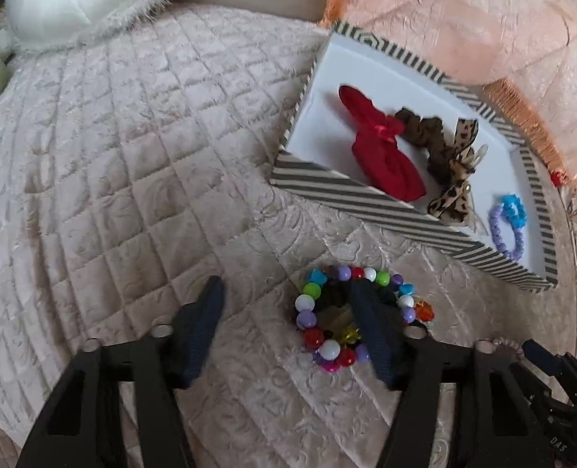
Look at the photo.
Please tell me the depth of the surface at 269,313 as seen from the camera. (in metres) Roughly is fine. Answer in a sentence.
Seen from the camera, the surface at 269,313 lies at a depth of 0.13 m.

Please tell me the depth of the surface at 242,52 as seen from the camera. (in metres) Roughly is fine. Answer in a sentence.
From where the picture was taken, the surface at 242,52 is about 0.21 m away.

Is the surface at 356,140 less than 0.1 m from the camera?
Nope

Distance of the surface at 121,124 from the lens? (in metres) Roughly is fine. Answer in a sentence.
The surface at 121,124 is at a depth of 0.15 m.

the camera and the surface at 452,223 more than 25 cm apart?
Nope

